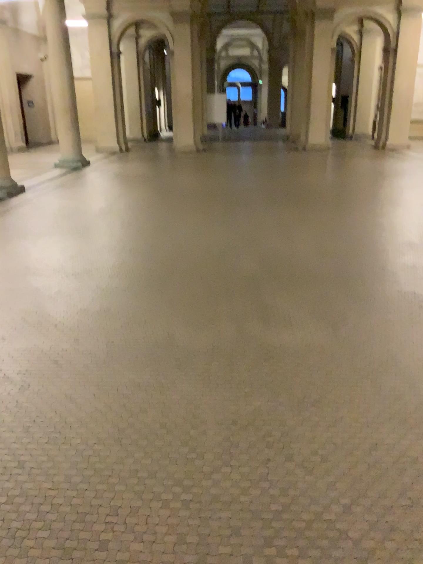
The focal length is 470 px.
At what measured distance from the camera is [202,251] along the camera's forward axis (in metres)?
4.82

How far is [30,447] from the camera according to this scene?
2.13 m

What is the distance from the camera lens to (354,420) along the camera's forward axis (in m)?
2.26

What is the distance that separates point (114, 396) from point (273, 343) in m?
1.06

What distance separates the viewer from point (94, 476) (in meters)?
1.96

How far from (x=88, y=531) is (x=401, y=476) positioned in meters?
1.26

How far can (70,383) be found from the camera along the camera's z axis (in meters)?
2.61

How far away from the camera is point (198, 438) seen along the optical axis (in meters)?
2.17

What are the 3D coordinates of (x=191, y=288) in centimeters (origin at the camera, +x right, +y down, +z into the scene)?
(-16, 11, 389)

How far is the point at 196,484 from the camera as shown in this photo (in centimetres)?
190

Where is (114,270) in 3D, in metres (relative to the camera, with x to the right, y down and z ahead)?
(-0.89, -0.04, 4.33)

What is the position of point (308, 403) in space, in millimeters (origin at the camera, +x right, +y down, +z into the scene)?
(503, 655, 2404)

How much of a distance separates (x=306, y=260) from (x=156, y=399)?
2.51m

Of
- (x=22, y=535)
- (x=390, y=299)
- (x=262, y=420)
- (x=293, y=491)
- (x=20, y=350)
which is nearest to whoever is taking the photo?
(x=22, y=535)

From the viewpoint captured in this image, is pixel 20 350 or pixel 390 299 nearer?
pixel 20 350

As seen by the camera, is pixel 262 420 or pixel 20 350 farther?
pixel 20 350

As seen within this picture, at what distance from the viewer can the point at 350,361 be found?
277 cm

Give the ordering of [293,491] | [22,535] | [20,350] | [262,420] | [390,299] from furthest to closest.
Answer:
[390,299], [20,350], [262,420], [293,491], [22,535]

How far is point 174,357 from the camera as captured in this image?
285 cm

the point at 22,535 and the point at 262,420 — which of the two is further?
the point at 262,420

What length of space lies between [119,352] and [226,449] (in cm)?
108

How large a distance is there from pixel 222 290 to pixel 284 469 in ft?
6.53

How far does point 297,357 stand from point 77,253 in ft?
9.39
